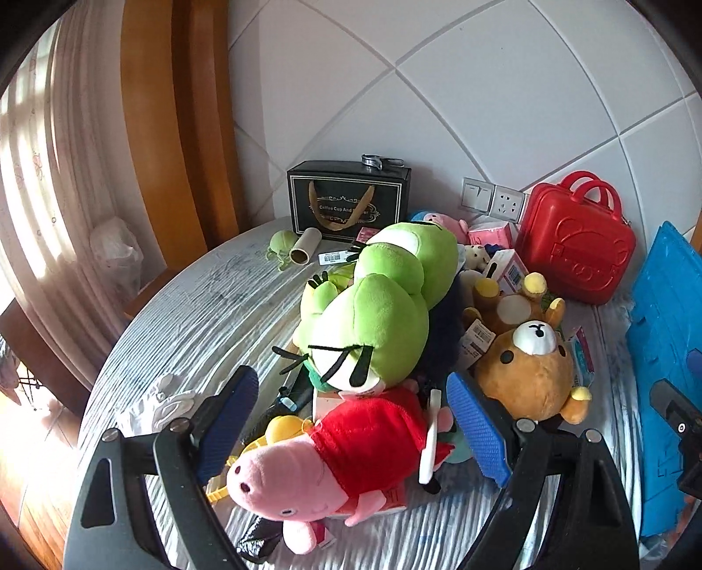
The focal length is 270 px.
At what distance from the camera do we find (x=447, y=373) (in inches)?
9.63

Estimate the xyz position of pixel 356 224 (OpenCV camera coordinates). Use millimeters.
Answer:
(14, -162, 592)

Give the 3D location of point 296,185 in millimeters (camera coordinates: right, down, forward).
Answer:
(-122, -255, 572)

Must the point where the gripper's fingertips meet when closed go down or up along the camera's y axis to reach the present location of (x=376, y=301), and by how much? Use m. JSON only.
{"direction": "up", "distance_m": 0.031}

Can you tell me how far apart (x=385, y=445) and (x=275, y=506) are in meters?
0.093

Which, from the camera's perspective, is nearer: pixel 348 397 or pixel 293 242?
pixel 348 397

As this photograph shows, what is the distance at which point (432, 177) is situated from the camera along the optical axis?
1.904ft

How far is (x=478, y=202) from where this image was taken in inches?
22.47

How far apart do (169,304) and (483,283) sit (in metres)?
0.576

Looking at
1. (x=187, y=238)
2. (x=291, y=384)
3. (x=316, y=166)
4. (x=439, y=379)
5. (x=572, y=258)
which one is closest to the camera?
(x=439, y=379)

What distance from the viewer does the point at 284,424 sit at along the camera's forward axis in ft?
0.864

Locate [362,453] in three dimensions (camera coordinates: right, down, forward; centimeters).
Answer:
(0.9, 11.6, 17.5)

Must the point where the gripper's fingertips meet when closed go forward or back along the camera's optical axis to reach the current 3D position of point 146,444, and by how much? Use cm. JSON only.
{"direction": "back", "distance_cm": 7.4}

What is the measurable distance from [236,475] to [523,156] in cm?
72.9

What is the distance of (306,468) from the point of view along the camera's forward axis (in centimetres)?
16.1

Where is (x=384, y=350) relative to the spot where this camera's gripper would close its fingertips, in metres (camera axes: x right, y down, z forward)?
(0.025, 0.004, 0.058)

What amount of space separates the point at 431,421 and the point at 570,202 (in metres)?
0.500

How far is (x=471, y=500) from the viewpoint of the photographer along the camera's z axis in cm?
22.5

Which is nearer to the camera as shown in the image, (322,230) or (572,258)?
(572,258)

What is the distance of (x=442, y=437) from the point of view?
219mm

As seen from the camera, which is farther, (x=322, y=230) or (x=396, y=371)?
(x=322, y=230)

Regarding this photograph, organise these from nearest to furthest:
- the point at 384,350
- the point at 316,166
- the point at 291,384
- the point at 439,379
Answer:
the point at 384,350 → the point at 439,379 → the point at 291,384 → the point at 316,166

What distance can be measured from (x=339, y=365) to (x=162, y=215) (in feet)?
2.862

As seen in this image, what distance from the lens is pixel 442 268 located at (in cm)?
26.1

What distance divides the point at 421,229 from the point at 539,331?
15.6cm

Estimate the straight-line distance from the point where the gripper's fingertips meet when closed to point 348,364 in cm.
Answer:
5.9

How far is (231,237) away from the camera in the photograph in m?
0.751
